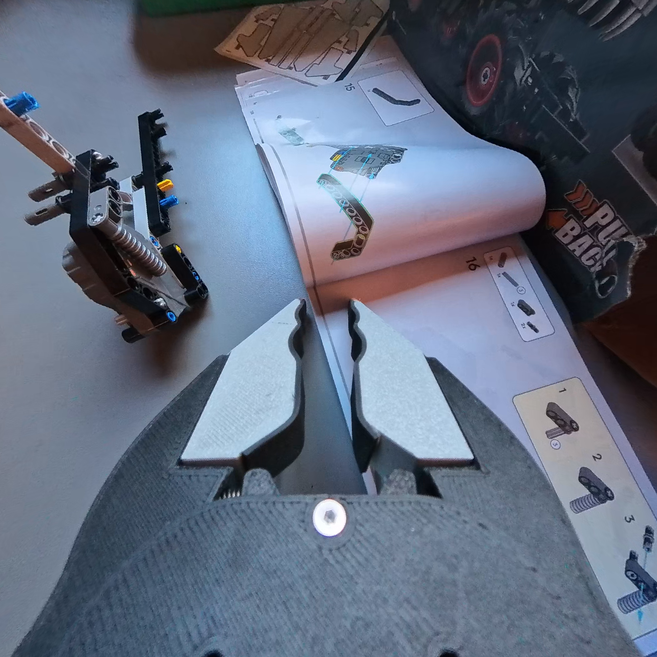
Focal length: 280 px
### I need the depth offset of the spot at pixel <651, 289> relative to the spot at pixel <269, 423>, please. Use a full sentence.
The spot at pixel <651, 289> sits deeper in the scene than the spot at pixel <269, 423>, by 5.0 cm.

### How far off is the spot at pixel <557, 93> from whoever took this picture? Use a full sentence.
The distance between the camera and the spot at pixel <557, 93> comes out to 12.0 cm.

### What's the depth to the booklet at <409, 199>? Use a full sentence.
In this image, the depth of the booklet at <409, 199> is roughly 13.0 cm.

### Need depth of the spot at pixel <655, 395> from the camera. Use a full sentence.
The distance between the lens and the spot at pixel <655, 395> is 13.9 cm.

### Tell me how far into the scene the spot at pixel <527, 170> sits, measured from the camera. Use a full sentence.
The spot at pixel <527, 170> lies at roughly 13.6 cm from the camera.

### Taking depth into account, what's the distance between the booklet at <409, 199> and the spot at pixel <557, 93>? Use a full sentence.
As the crow flies, the booklet at <409, 199> to the spot at pixel <557, 93> is 7.5 cm.

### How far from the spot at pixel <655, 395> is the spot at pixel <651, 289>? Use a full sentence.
The actual distance between the spot at pixel <651, 289> and the spot at pixel <655, 395> is close to 5.9 cm.

